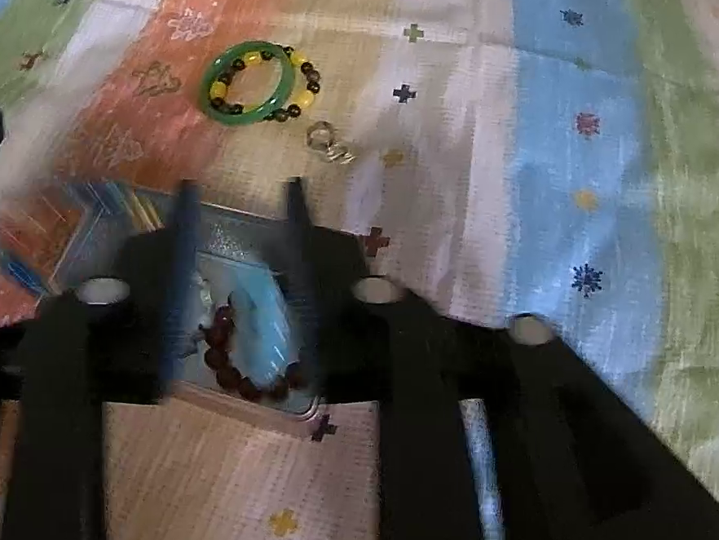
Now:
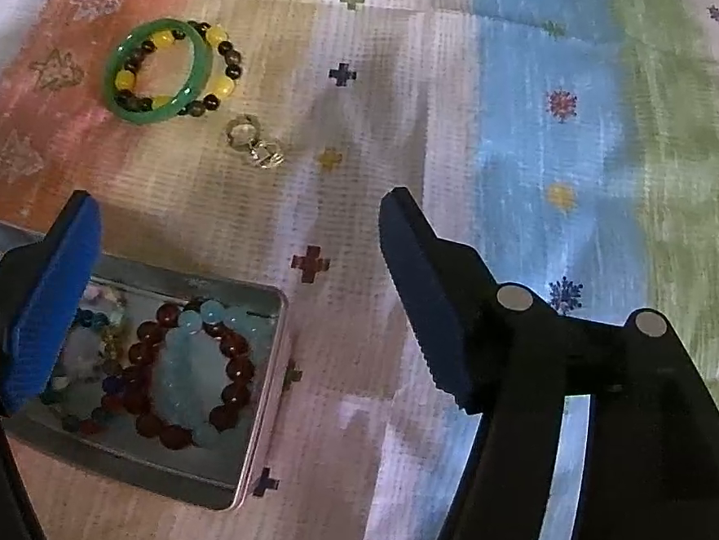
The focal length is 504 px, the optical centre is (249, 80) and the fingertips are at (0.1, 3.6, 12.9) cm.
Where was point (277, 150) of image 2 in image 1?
[349, 150]
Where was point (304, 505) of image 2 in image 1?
[359, 448]
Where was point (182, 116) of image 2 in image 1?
[268, 120]
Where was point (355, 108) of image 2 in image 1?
[414, 120]
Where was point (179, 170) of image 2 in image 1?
[264, 163]
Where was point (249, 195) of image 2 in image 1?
[324, 185]
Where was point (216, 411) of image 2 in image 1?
[287, 365]
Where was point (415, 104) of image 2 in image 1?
[463, 118]
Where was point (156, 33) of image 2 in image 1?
[246, 53]
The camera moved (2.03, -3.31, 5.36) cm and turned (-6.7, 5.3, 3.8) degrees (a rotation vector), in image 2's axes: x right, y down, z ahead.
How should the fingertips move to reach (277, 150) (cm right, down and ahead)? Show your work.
In image 1: (349, 150)
Lens distortion: small
Corrected for the turn = (349, 150) rotated by (6.7, -5.3, -3.8) degrees = (303, 85)
Parallax in y = 85 - 150 = -65 px
Pixels from centre = 85 - 80 = 5 px
Depth = (focal length * move down - pixels from centre * move ahead) / parallax = (504 * (-3.31) - 5 * 5.36) / (-65) = (-1668.24 - 26.8) / (-65) = -1695.04 / (-65) = 26.1 cm
Right of the camera = (x - centre x) * depth / focal length = (277 - 249) * 26.1 / 504 = 1.5 cm
Down from the camera = (y - centre y) * depth / focal length = (150 - 80) * 26.1 / 504 = 3.6 cm
Offset = (right, down, depth) - fingertips = (1.5, 3.6, 26.1) - (0.1, 3.6, 12.9) = (1.4, 0.0, 13.2) cm
Is that point where the fingertips would close? no
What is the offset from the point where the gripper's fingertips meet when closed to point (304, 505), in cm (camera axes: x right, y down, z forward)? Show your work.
In image 1: (359, 448)
Lens distortion: too large to triangulate
Estimated depth ≈ 15.6 cm
Right of the camera ≈ 2.3 cm
Down from the camera ≈ 18.1 cm
Offset = (right, down, depth) - fingertips = (2.3, 18.1, 15.6) - (0.1, 3.6, 12.9) = (2.2, 14.5, 2.7) cm
Is that point where the fingertips would close? no
